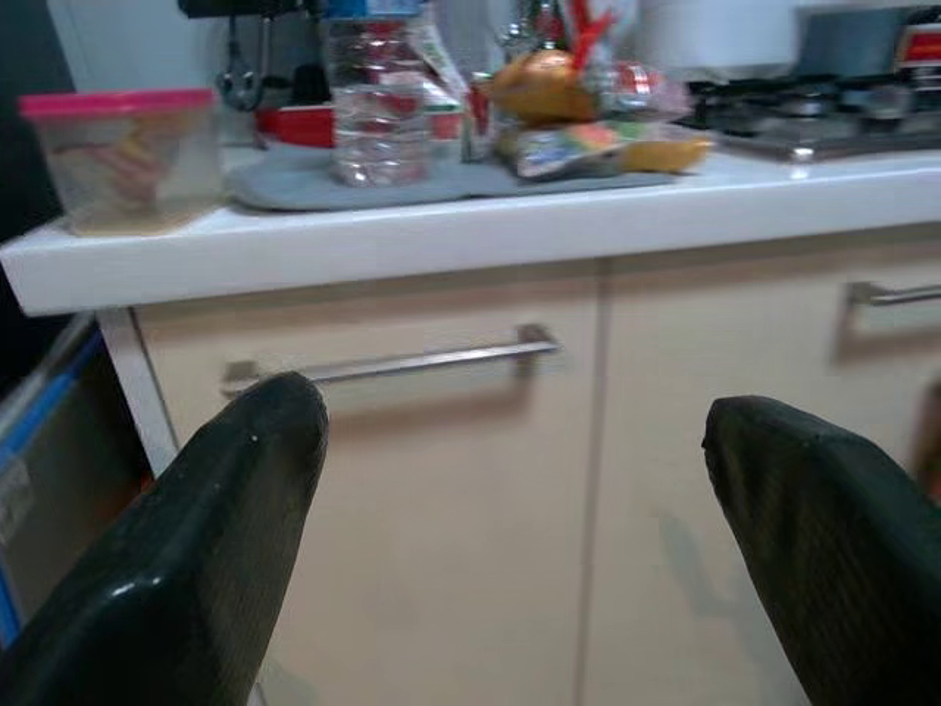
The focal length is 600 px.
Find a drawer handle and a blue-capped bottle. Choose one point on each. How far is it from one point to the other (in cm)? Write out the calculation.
Drawer handle: at (534, 341), depth: about 35.6 cm
Blue-capped bottle: at (374, 66), depth: about 33.7 cm
Difference across the image: about 18.1 cm
Depth difference = 35.6 - 33.7 = 1.9 cm
Straight-line distance = sqrt(difference across the image^2 + depth difference^2) = sqrt(18.1^2 + 1.9^2) = 18.2 cm
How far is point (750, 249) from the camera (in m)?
0.364
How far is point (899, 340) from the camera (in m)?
0.431
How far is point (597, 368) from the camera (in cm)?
38.4
